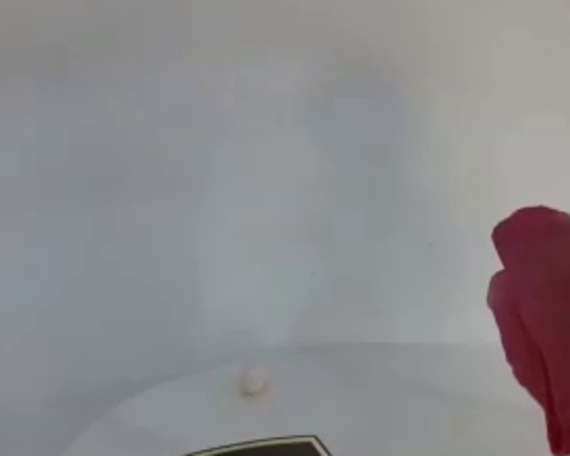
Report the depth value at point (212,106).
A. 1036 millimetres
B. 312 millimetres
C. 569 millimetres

C

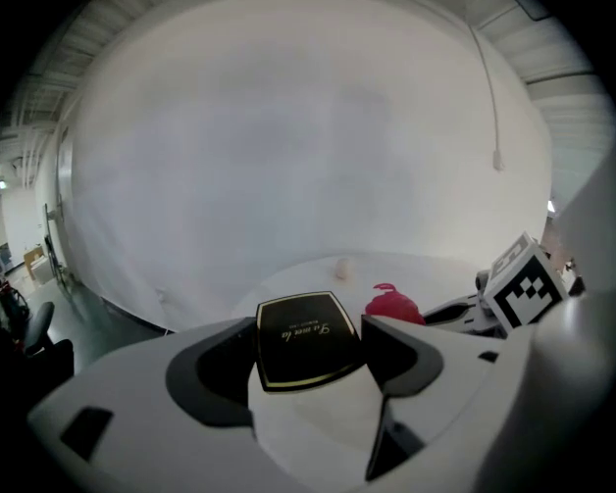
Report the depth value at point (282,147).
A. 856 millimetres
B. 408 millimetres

B

